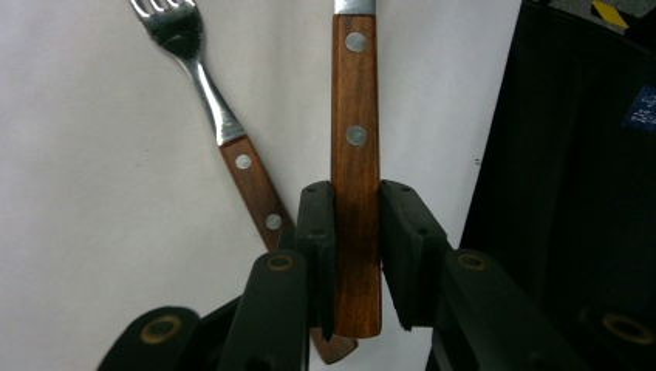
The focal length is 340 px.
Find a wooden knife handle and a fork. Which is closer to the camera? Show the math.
Wooden knife handle: pixel (353, 161), depth ≈ 8.8 cm
Fork: pixel (174, 23), depth ≈ 14.3 cm
Compare the depths: 8.8 < 14.3
Closer: wooden knife handle
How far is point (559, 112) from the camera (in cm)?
22.6
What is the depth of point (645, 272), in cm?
18.5
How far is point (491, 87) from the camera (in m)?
0.16
